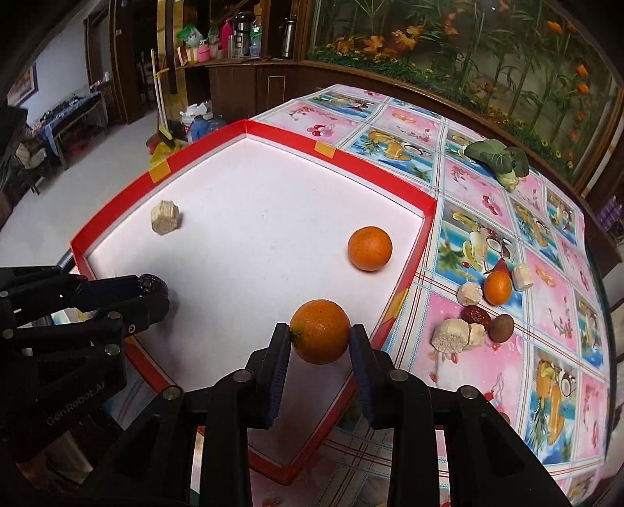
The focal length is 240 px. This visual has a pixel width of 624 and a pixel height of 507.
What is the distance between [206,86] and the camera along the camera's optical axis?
4.489 ft

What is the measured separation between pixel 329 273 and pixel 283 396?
92 millimetres

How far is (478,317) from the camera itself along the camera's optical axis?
0.518 feet

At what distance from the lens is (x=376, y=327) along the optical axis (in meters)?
0.157

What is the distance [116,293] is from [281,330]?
0.112m

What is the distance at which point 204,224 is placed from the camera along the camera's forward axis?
190 millimetres

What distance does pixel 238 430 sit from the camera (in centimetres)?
5.1

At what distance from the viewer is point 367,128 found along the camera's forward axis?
0.363 m

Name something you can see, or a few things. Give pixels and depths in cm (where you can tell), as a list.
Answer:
- fruit-print cloth [546,312]
- orange [320,332]: 11.4 cm
- brown longan [502,328]: 15.2 cm
- dark red date [152,283]: 13.1 cm
- pale sugarcane chunk [165,217]: 16.6 cm
- shallow red-rimmed tray [424,230]: 20.0 cm

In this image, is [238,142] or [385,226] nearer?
[385,226]

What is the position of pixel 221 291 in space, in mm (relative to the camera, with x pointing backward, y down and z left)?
(-158, 16, 68)

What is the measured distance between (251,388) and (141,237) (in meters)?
0.187

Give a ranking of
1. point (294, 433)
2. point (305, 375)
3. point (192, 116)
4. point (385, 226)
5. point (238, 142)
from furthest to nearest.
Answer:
point (192, 116), point (238, 142), point (385, 226), point (305, 375), point (294, 433)

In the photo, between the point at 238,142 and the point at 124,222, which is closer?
the point at 124,222

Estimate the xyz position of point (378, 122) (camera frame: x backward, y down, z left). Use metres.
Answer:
(-0.392, -0.281, -0.118)

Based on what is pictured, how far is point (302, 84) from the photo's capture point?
1.099 meters

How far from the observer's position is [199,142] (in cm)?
22.8

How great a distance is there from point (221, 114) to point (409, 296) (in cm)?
172.4
